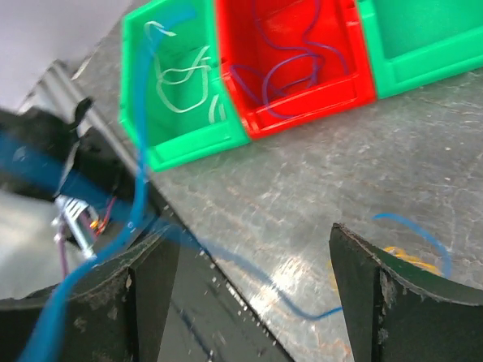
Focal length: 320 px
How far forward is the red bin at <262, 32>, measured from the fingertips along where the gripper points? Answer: Close to 296 mm.
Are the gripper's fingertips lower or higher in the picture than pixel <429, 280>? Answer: The gripper's fingertips are higher in the picture.
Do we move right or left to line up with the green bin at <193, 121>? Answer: Left, that's it.
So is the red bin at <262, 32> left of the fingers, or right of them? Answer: It's right for the red bin at <262, 32>.
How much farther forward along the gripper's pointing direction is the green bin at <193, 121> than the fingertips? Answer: 228 mm or so.
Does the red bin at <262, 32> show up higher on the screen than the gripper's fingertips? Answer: Yes.
